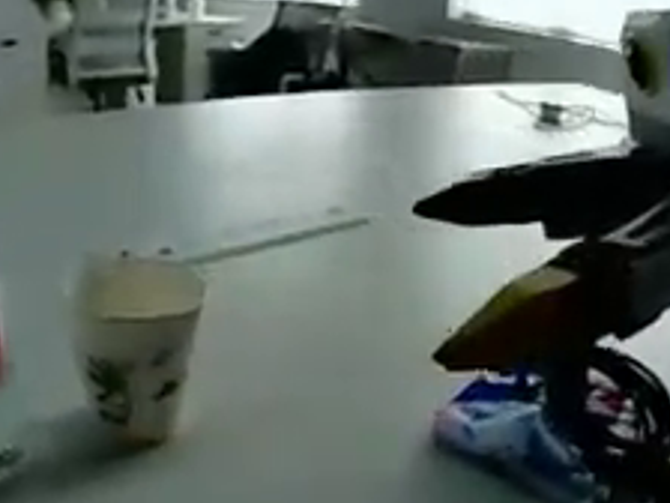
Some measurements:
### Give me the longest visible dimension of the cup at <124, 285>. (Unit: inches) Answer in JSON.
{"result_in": 3.6}

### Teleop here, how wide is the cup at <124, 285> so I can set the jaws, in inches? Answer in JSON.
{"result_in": 2.2}

